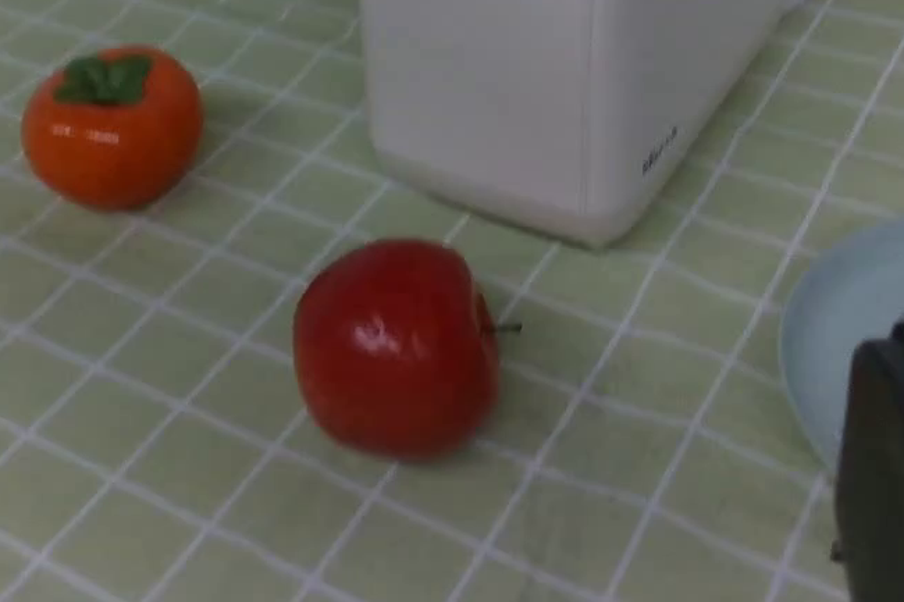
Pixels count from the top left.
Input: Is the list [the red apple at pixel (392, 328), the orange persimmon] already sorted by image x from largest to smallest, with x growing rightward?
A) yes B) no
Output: A) yes
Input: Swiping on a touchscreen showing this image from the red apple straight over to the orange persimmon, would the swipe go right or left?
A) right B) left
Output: B) left
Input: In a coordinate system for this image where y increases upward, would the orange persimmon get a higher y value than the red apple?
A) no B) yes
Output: B) yes
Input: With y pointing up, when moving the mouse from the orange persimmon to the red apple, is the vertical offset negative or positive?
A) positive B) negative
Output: B) negative
